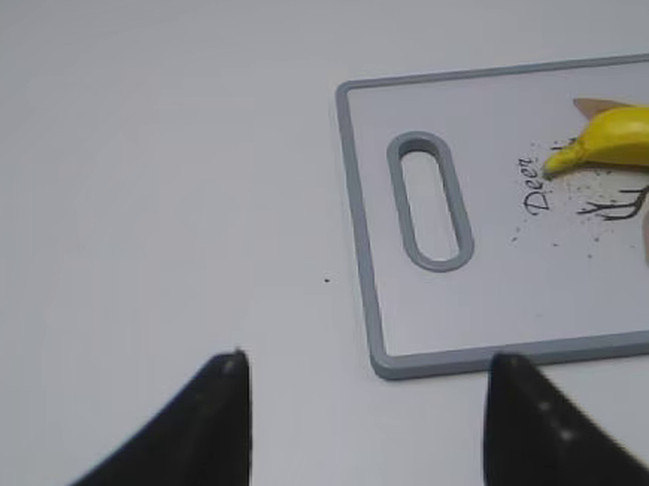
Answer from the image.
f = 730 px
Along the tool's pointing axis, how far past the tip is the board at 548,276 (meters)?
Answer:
The board at 548,276 is 0.265 m ahead.
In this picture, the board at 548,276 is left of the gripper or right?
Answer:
Right, as far as I can tell.
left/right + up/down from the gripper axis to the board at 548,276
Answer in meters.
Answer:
Move 0.103 m to the right and 0.101 m down.
